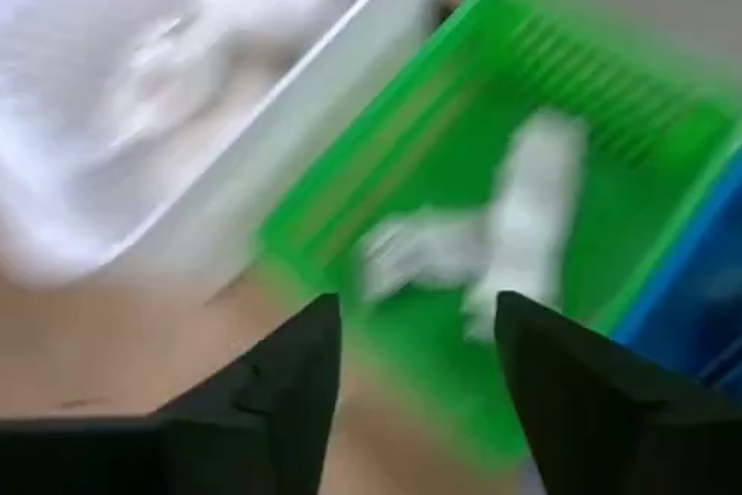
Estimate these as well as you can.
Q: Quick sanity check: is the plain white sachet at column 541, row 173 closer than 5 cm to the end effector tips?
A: No.
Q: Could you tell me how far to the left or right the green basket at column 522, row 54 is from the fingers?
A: 5.0 cm to the right.
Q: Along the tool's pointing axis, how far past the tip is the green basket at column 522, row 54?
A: 12.6 cm.
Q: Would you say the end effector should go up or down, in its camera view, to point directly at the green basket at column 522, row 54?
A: Up.
